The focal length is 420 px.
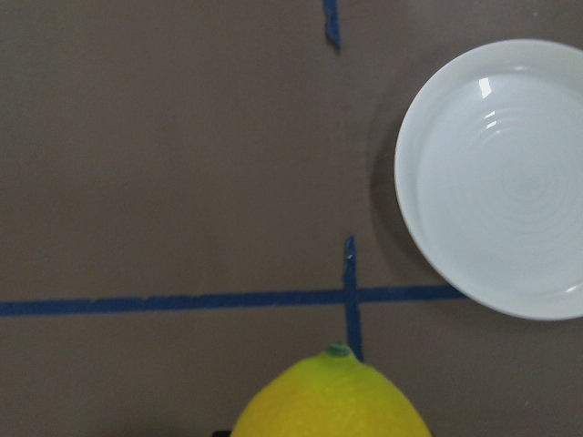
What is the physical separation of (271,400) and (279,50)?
0.763 feet

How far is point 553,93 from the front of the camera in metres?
0.283

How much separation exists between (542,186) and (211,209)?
0.226m

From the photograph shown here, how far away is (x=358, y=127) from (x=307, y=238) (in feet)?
0.277

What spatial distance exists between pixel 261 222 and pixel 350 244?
2.39 inches

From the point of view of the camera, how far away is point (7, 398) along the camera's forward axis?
26.6 centimetres

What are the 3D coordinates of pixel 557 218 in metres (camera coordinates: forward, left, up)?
(0.287, -0.180, 0.002)

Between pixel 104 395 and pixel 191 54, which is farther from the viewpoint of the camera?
pixel 191 54

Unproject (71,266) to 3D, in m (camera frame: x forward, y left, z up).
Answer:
(0.276, 0.144, -0.030)

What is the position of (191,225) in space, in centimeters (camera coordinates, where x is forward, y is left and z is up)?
(28.2, 6.7, -0.3)

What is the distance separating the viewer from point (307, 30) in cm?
29.8

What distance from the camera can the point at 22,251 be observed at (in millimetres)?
276

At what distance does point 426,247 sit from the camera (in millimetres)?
272

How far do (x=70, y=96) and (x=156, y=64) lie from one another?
0.061 meters

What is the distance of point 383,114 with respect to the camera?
29.4 cm

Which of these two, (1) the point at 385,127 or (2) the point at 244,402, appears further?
(1) the point at 385,127

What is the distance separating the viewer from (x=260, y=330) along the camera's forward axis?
0.908 ft

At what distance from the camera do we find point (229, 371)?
0.897 ft

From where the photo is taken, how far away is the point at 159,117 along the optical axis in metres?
0.288
